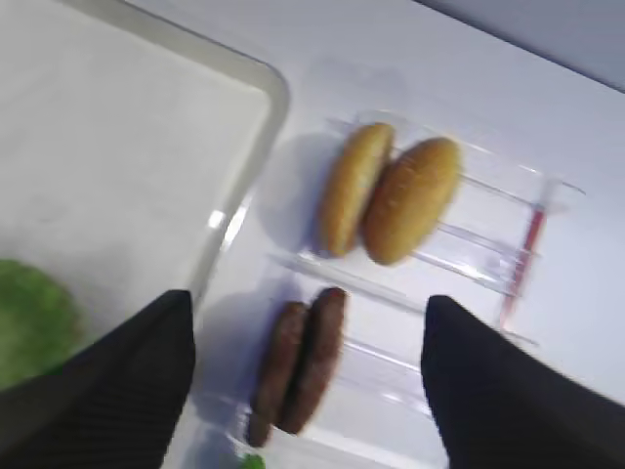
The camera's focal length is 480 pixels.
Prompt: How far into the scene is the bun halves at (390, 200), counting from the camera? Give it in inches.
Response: 11.8 inches, roughly.

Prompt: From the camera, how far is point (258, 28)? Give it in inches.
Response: It's about 15.0 inches away.

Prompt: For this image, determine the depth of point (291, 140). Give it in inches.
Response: The depth is 14.7 inches.

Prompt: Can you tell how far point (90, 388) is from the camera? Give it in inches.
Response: That's 2.9 inches.

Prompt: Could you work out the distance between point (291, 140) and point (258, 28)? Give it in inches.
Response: It comes to 3.7 inches.

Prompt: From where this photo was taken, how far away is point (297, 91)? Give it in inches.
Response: About 14.9 inches.

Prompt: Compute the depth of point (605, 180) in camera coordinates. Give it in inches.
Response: 16.0 inches.

